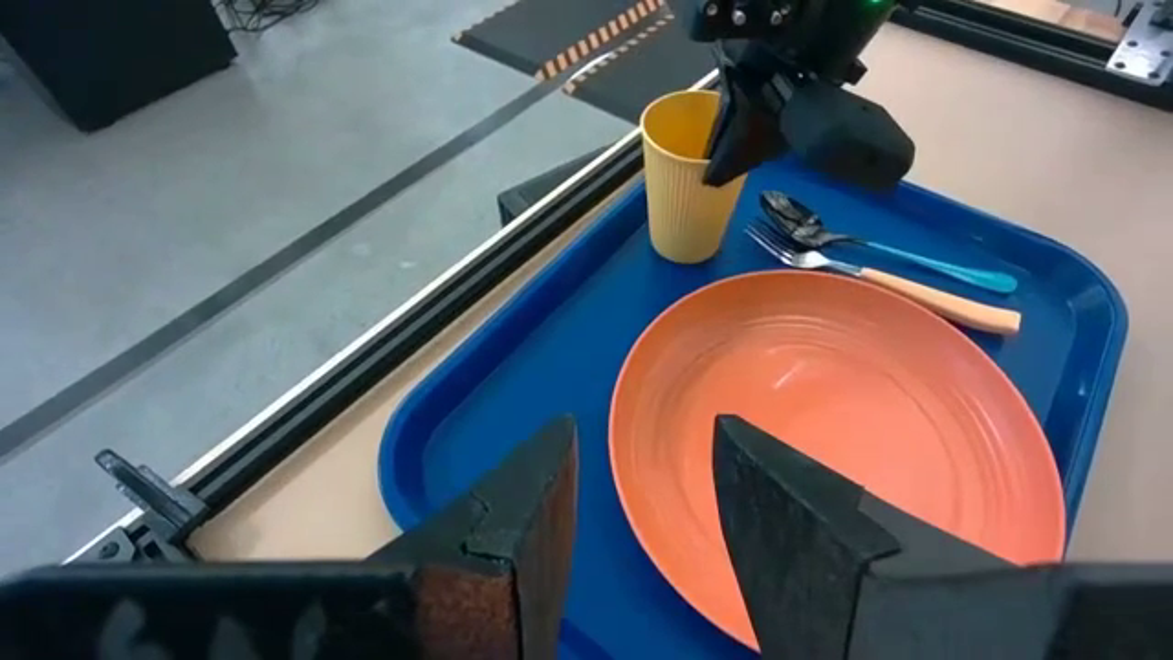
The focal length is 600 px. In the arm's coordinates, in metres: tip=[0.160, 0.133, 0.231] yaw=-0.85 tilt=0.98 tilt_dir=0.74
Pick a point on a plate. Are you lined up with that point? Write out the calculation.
Plate: pixel (792, 349)
Spot straight below the gripper: (625, 658)
Offset right in the image: about 0.124 m
Offset up in the image: about 0.192 m
Image right, in the arm's axes = (cos(yaw), sin(yaw)) = (cos(-0.85), sin(-0.85)) = (0.660, -0.751)
Image up, in the arm's axes = (-sin(yaw), cos(yaw)) = (0.751, 0.660)
Move = offset right * image right + offset up * image up = 0.124 * (0.660, -0.751) + 0.192 * (0.751, 0.660) = (0.226, 0.034) m
Goal = tip + move = (0.160, 0.133) + (0.226, 0.034) = (0.386, 0.167) m
Length of the move = sqrt(0.226^2 + 0.034^2) = 0.229 m
Lined up (within 0.02 m)? 0.229 >= 0.02, so no
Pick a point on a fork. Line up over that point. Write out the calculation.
Fork: pixel (983, 318)
Spot straight below the gripper: (625, 658)
Offset right in the image: about 0.269 m
Offset up in the image: about 0.216 m
Image right, in the arm's axes = (cos(yaw), sin(yaw)) = (cos(-0.85), sin(-0.85)) = (0.660, -0.751)
Image up, in the arm's axes = (-sin(yaw), cos(yaw)) = (0.751, 0.660)
Move = offset right * image right + offset up * image up = 0.269 * (0.660, -0.751) + 0.216 * (0.751, 0.660) = (0.340, -0.059) m
Goal = tip + move = (0.160, 0.133) + (0.340, -0.059) = (0.500, 0.074) m
Length of the move = sqrt(0.340^2 + (-0.059)^2) = 0.345 m
Lined up before moving (within 0.02 m)? 0.345 >= 0.02, so no
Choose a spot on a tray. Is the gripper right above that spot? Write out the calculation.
Tray: pixel (532, 369)
Spot straight below the gripper: (625, 658)
Offset right in the image: about -0.063 m
Offset up in the image: about 0.191 m
Image right, in the arm's axes = (cos(yaw), sin(yaw)) = (cos(-0.85), sin(-0.85)) = (0.660, -0.751)
Image up, in the arm's axes = (-sin(yaw), cos(yaw)) = (0.751, 0.660)
Move = offset right * image right + offset up * image up = -0.063 * (0.660, -0.751) + 0.191 * (0.751, 0.660) = (0.102, 0.173) m
Goal = tip + move = (0.160, 0.133) + (0.102, 0.173) = (0.262, 0.306) m
Length of the move = sqrt(0.102^2 + 0.173^2) = 0.201 m
Lined up (within 0.02 m)? 0.201 >= 0.02, so no
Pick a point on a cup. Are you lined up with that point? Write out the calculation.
Cup: pixel (690, 208)
Spot straight below the gripper: (625, 658)
Offset right in the image: about 0.055 m
Offset up in the image: about 0.284 m
Image right, in the arm's axes = (cos(yaw), sin(yaw)) = (cos(-0.85), sin(-0.85)) = (0.660, -0.751)
Image up, in the arm's axes = (-sin(yaw), cos(yaw)) = (0.751, 0.660)
Move = offset right * image right + offset up * image up = 0.055 * (0.660, -0.751) + 0.284 * (0.751, 0.660) = (0.250, 0.146) m
Goal = tip + move = (0.160, 0.133) + (0.250, 0.146) = (0.410, 0.279) m
Length of the move = sqrt(0.250^2 + 0.146^2) = 0.290 m
Lined up (within 0.02 m)? 0.290 >= 0.02, so no
